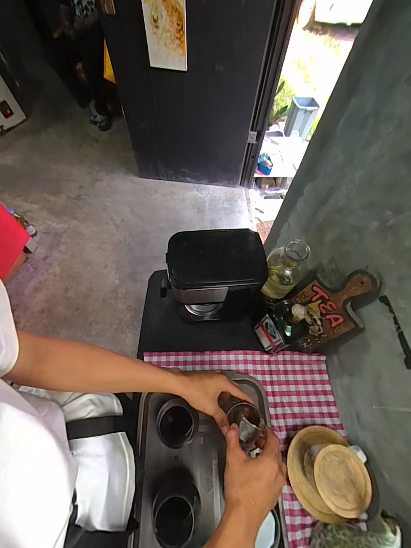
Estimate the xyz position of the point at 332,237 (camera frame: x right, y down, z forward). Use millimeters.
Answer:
(314, -91, 562)

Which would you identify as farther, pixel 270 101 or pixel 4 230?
pixel 270 101

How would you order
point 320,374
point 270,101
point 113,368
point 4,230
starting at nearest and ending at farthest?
point 113,368, point 320,374, point 4,230, point 270,101

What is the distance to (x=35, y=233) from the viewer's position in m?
1.461

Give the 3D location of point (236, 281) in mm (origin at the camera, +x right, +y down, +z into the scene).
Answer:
(60, 13, 433)

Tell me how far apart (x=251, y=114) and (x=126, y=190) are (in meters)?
1.249

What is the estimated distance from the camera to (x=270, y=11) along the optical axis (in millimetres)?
1460

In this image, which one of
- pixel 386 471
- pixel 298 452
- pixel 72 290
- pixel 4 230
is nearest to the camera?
pixel 386 471

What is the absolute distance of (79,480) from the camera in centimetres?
31.7

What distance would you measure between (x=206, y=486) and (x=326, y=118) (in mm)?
928

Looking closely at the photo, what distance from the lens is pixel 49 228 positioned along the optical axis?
1.526m

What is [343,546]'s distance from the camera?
395 mm

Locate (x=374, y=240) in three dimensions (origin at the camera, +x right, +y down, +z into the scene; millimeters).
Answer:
(325, -65, 439)

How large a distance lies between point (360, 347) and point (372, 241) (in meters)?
0.220

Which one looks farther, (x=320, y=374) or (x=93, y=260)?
(x=93, y=260)

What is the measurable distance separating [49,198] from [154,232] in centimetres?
77.7

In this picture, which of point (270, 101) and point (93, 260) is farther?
point (270, 101)

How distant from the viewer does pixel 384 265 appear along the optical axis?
1.364ft

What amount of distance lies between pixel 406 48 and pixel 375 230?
11.31 inches

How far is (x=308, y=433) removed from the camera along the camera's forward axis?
1.649ft

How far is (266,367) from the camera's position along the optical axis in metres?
0.592

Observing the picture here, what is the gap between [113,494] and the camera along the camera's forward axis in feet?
1.123

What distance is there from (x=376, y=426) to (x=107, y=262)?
1.470 m
